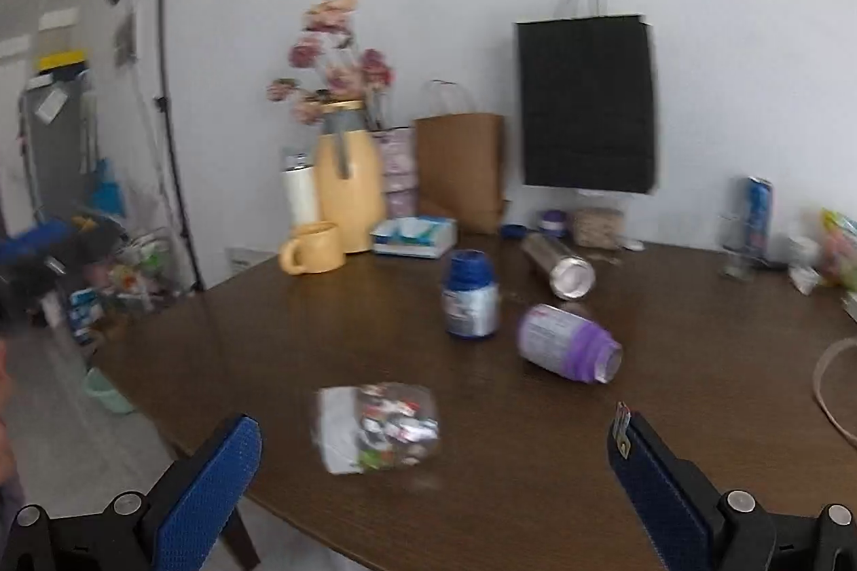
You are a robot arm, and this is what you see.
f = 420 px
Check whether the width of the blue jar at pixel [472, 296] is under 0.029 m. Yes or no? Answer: no
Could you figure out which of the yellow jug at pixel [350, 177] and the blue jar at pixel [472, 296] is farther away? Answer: Probably the yellow jug.
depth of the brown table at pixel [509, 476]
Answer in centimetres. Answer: 30.2 cm.
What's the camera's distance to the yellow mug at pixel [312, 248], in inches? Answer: It's roughly 28.7 in from the lens.
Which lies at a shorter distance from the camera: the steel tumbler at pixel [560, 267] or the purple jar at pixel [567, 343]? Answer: Should be the purple jar.
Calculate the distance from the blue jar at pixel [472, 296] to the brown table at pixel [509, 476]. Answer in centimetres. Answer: Best guess: 22.0 cm.
